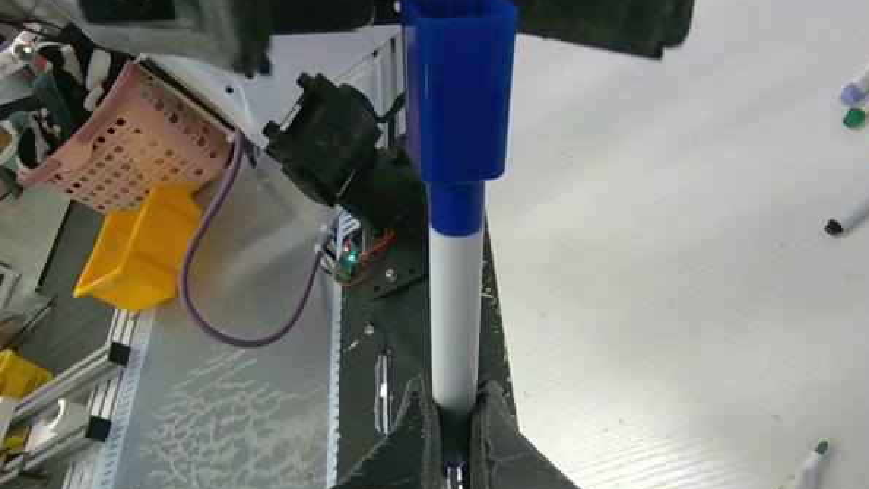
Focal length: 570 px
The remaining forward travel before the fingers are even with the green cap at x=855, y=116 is 228 mm.
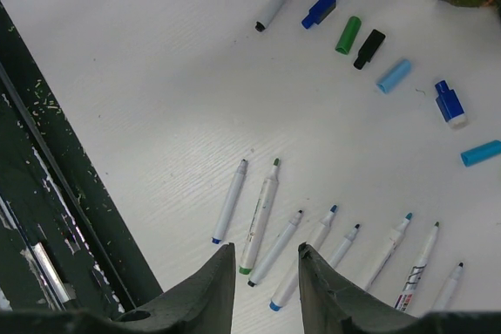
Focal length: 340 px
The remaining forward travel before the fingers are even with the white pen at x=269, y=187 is 133 mm.
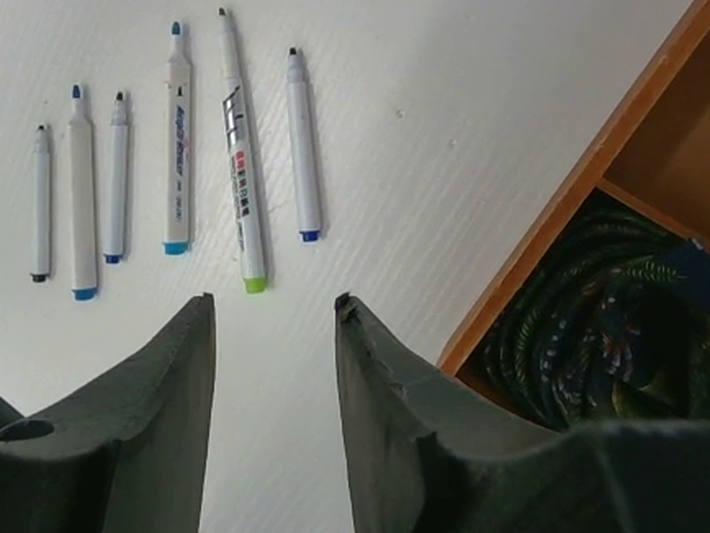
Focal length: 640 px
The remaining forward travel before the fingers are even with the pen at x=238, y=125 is 142 mm.
